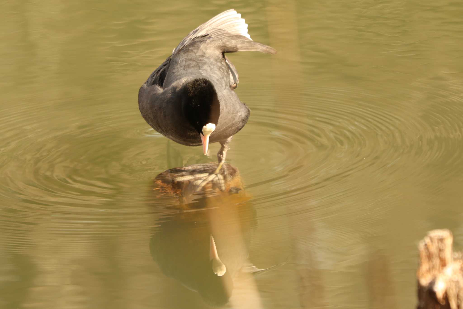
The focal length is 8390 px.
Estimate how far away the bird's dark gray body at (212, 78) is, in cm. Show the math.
Opposite edges: (247, 24), (152, 128)
True size: about 20.1 cm
Size in the image = sqrt((247 - 152)^2 + (128 - 24)^2) = 141 px
Distance from the camera = focal length * true size / size in the image = 8390 * 20.1 / 141 = 1196.0 cm
